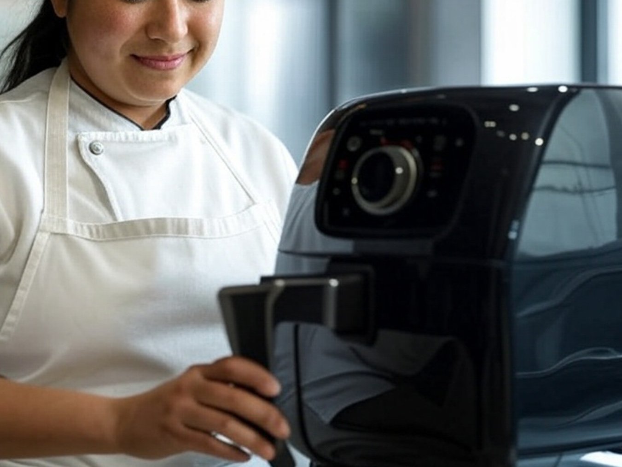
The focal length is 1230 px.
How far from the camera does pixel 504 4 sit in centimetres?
298

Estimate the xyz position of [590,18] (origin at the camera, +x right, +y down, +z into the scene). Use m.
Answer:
(0.65, -0.50, 2.87)

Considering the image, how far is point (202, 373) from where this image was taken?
0.67 m

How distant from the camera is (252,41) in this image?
3.36 meters

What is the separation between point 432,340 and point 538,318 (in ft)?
0.24

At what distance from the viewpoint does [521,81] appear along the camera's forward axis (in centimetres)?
288

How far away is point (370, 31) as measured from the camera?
11.5 feet

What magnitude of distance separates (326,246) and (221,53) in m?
2.67

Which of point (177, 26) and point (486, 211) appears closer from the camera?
point (486, 211)

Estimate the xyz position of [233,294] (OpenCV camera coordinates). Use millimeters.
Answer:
(-40, 31, 627)

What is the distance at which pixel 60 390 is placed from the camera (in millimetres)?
758

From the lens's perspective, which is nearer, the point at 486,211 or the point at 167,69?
the point at 486,211

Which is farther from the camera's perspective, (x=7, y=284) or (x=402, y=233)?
(x=7, y=284)

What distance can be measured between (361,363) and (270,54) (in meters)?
2.79

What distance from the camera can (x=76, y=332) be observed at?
89 cm

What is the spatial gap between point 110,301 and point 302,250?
0.24 meters

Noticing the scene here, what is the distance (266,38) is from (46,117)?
2.48m

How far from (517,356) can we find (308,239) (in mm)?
135

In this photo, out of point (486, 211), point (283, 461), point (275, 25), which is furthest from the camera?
point (275, 25)

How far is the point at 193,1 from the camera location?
926mm

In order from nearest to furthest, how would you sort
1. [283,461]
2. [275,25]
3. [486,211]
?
[486,211]
[283,461]
[275,25]

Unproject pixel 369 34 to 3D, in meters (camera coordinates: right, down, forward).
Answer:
(0.16, -0.56, 3.50)

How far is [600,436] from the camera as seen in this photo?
2.46ft
